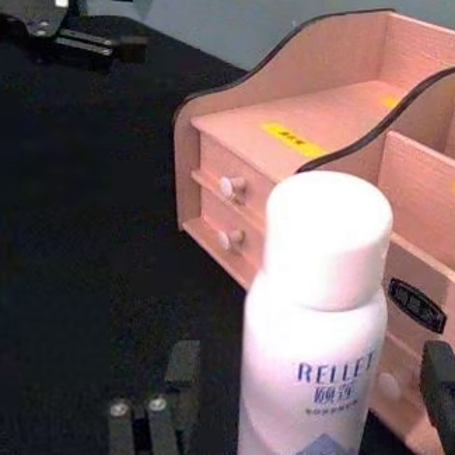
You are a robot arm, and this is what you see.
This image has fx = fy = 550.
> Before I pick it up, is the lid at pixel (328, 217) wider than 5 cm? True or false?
false
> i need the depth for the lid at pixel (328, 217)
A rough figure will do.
From the viewpoint of this photo, the lid at pixel (328, 217) is 15 cm away.
